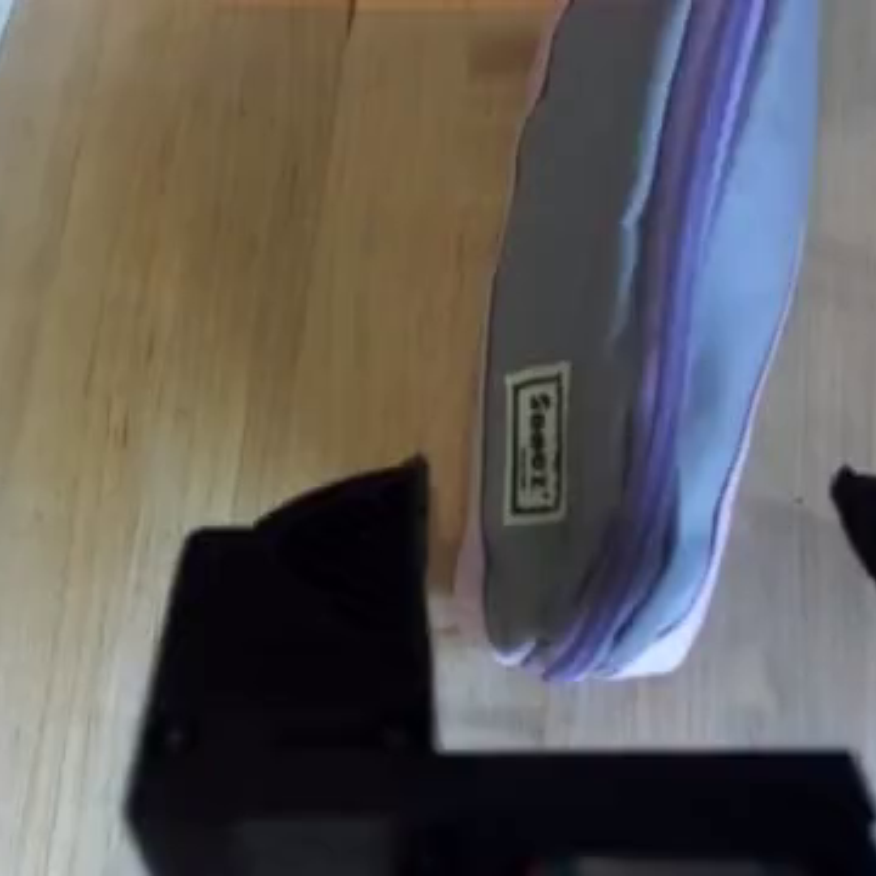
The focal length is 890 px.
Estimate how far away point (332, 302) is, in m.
0.299
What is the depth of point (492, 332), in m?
0.242
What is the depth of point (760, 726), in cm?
26.0
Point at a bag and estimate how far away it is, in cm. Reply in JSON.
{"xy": [636, 317], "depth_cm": 19.0}
